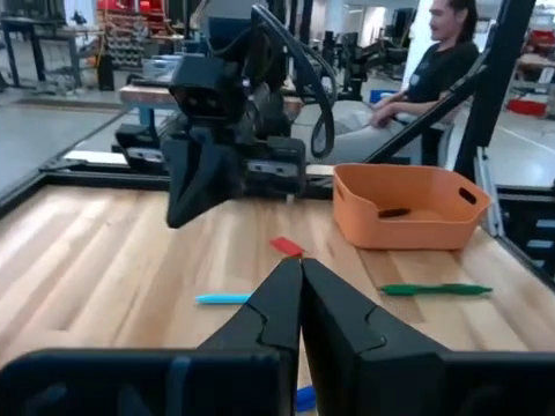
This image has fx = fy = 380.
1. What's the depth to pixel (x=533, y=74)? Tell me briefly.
Depth: 484.8 cm.
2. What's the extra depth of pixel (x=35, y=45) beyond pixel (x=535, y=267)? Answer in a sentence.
It's 410.4 cm farther away.
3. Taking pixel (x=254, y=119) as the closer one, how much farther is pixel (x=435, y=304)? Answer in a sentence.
The gap is 8.2 cm.
